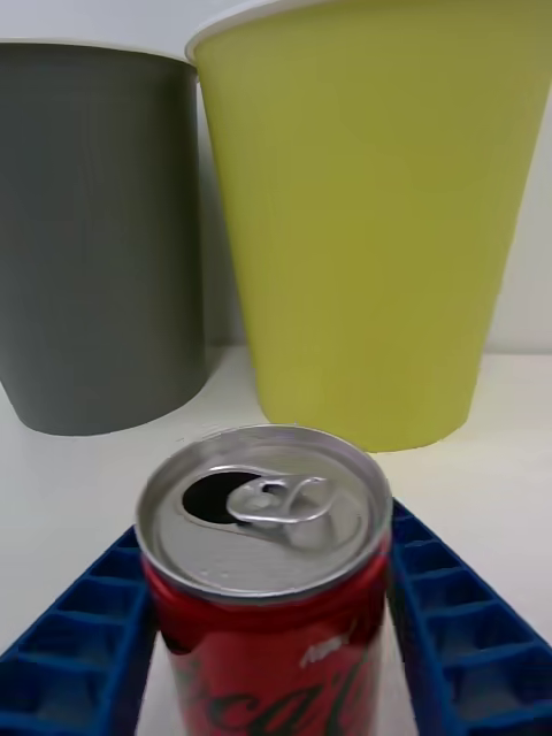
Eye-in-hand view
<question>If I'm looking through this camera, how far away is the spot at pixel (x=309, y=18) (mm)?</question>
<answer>176 mm.</answer>
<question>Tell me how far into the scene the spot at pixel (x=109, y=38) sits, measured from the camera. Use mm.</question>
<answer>361 mm.</answer>
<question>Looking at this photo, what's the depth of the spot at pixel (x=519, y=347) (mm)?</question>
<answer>411 mm.</answer>
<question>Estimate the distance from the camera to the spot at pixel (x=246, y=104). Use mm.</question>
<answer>209 mm.</answer>
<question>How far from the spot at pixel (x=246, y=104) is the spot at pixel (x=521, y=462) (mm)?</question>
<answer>244 mm.</answer>
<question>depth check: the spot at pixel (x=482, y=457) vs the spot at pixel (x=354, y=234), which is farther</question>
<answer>The spot at pixel (x=482, y=457).</answer>
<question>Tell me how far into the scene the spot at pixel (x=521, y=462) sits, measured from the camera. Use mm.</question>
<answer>263 mm.</answer>
